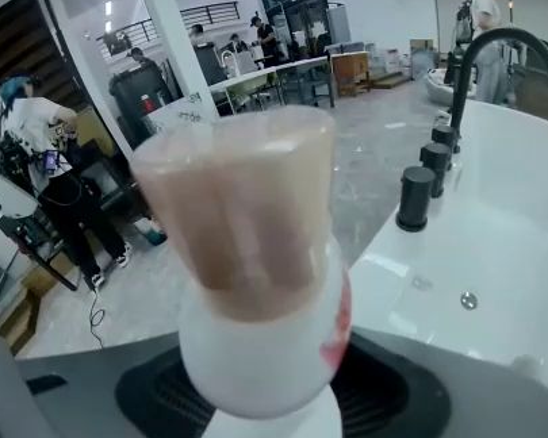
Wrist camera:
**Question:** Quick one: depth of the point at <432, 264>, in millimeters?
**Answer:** About 223mm.

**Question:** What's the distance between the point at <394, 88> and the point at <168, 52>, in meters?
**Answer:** Estimated: 3.768m.

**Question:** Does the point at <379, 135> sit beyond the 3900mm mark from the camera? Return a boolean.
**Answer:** False

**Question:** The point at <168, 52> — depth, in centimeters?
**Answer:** It's about 163.6cm away.

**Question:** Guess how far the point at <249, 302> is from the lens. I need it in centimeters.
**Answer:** 6.8cm or so.

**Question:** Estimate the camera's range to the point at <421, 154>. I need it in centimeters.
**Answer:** 28.7cm.

